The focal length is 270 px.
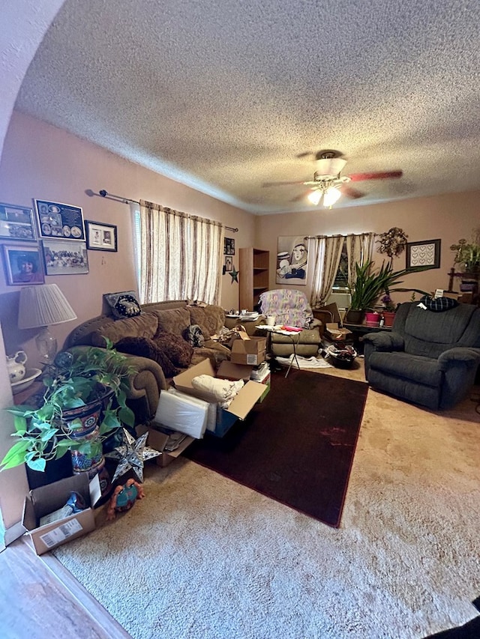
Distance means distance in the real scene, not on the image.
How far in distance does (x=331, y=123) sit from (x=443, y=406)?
2.67m

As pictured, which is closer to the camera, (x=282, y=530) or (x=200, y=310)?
(x=282, y=530)

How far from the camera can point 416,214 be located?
4082mm

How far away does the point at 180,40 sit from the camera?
1.27 metres

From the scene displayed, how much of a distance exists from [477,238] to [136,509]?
4.97 metres

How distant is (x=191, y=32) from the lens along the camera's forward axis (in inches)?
47.9

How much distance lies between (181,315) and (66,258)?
1352 mm

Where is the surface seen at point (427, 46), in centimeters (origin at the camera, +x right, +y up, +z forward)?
(90, 132, 130)

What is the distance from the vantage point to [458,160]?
2.68 meters

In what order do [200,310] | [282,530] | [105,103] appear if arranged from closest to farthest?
[282,530] → [105,103] → [200,310]

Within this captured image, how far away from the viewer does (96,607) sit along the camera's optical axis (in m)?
1.11

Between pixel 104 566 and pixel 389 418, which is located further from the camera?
pixel 389 418

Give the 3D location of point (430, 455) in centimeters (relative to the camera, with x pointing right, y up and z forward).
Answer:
(142, -101, 201)

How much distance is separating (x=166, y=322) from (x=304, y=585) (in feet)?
7.98

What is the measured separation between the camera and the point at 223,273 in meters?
4.50

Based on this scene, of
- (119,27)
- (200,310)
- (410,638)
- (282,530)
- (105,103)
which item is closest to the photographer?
(410,638)

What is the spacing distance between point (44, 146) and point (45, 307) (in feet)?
4.16

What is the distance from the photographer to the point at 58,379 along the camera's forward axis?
148 cm

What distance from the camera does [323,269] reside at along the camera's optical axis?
15.9 feet

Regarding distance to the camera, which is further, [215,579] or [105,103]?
[105,103]

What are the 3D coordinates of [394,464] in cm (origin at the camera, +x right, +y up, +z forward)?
(109, -103, 191)

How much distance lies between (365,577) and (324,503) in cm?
39

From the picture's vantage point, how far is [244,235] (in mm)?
5059
